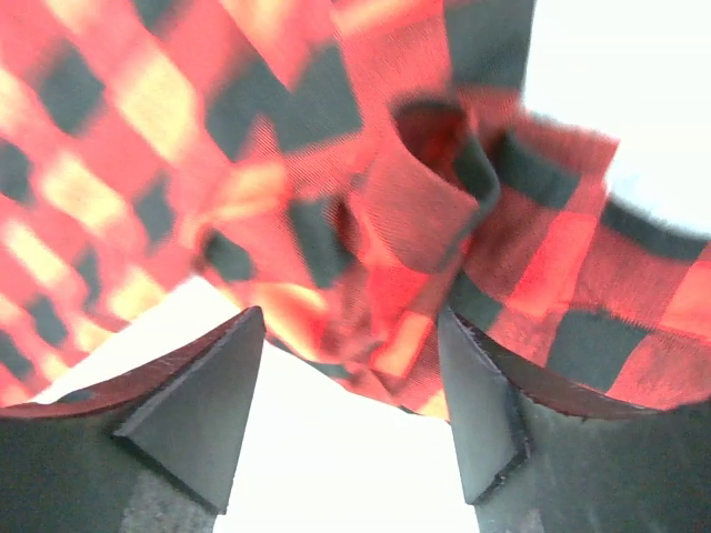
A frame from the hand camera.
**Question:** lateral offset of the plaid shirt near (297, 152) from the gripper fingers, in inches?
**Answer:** 1.0 left

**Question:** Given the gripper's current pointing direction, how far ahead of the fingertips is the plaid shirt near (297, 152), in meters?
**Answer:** 0.081

